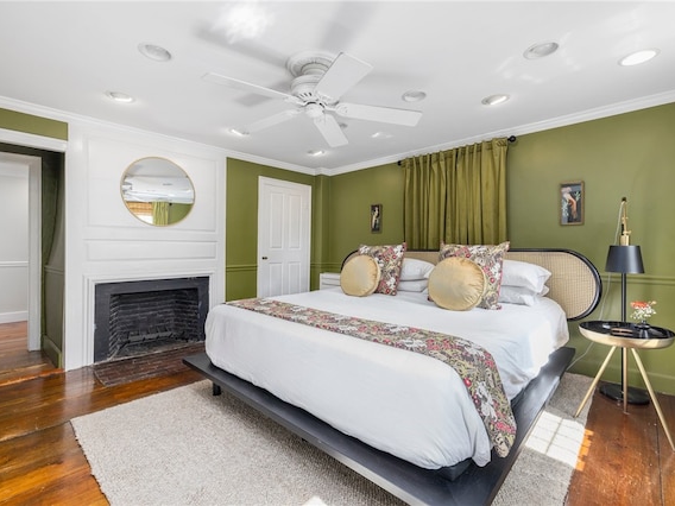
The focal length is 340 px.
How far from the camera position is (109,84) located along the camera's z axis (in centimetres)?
256

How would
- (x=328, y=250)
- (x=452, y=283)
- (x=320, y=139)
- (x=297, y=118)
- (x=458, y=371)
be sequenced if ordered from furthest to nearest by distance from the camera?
1. (x=328, y=250)
2. (x=320, y=139)
3. (x=297, y=118)
4. (x=452, y=283)
5. (x=458, y=371)

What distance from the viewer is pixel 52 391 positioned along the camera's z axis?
274 cm

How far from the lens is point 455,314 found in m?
2.42

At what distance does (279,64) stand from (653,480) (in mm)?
3141

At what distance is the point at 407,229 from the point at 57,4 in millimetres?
3597

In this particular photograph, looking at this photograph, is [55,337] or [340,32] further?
[55,337]

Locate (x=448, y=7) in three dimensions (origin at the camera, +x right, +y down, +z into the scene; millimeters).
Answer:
(560, -1236, 1692)

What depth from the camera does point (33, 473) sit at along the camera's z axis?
5.78ft

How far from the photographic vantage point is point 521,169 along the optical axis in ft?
11.3

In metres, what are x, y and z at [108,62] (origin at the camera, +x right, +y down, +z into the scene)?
(-1.52, -1.27, 2.24)

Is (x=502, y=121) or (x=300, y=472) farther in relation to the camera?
(x=502, y=121)

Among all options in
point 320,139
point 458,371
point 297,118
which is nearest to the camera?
point 458,371

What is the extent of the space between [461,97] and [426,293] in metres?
1.75

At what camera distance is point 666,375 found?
2.72 meters

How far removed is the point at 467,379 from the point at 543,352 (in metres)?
1.23

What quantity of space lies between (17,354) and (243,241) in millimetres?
2690

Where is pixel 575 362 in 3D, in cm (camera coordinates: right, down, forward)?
(221, 102, 311)

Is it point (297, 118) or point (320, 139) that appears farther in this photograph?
point (320, 139)

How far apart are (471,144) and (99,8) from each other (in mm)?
3356

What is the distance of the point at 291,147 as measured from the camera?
4.20m

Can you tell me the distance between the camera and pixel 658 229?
107 inches

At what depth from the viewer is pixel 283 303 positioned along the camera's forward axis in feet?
9.03
